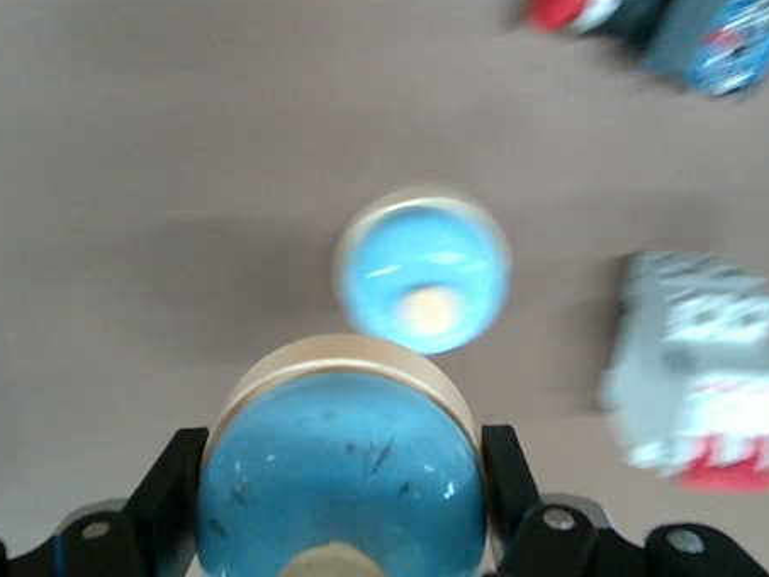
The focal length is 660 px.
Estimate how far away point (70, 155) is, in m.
0.252
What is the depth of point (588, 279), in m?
0.275
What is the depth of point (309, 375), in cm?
13.0
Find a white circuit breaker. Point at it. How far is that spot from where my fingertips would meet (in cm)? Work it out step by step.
Where the fingertips would meet: pixel (344, 451), depth ≈ 16.4 cm
White circuit breaker: pixel (707, 389), depth ≈ 22.1 cm
Ahead = object depth - fingertip depth = 22.1 - 16.4 = 5.7 cm
Right of the fingertips ≈ 11.9 cm
Down from the fingertips ≈ 0.0 cm
Straight-line distance = √(ahead² + right² + down²) = √(5.7² + 11.9² + 0.0²) = 13.2 cm
